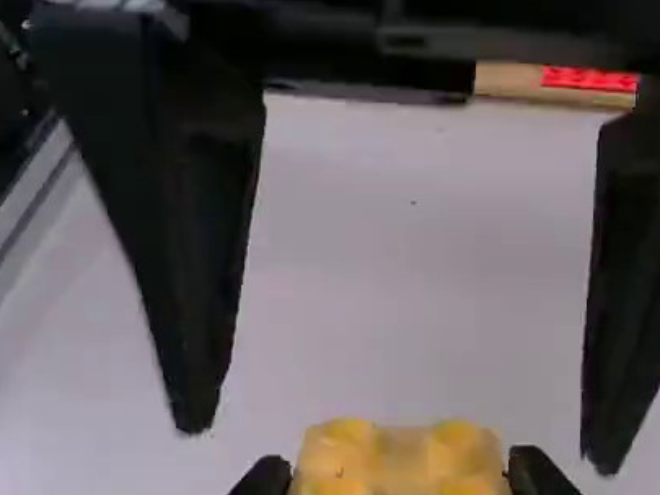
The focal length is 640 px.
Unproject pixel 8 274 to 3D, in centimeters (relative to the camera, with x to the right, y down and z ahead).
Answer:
(-19.2, 1.6, 40.6)

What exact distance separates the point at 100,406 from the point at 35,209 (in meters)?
0.151

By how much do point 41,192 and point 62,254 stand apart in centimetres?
4.7

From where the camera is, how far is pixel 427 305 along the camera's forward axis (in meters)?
0.352

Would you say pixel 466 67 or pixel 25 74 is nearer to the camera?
pixel 466 67

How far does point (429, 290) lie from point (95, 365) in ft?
0.615

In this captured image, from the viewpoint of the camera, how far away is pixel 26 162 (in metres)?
0.416

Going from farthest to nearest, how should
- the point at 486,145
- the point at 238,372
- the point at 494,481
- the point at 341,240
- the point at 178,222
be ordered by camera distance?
the point at 486,145 > the point at 341,240 > the point at 238,372 > the point at 178,222 > the point at 494,481

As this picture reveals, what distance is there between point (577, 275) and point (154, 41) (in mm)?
303

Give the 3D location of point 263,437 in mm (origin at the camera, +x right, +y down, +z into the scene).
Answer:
(-32, 94, 321)

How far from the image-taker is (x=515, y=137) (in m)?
0.421

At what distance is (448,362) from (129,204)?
24.8cm

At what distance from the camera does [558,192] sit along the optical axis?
0.387 meters

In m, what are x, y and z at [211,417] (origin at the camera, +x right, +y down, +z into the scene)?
(-0.023, 0.033, 0.128)

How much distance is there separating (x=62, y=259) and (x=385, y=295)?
0.203 meters

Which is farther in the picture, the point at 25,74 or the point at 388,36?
the point at 25,74

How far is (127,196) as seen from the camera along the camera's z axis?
109 mm

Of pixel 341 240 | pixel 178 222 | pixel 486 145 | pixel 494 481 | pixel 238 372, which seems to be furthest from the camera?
pixel 486 145

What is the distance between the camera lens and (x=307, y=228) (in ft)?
1.308

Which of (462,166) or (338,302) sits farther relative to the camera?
(462,166)

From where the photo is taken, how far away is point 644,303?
10.5cm

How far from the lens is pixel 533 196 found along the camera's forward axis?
1.272 feet

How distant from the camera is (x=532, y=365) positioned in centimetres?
32.0
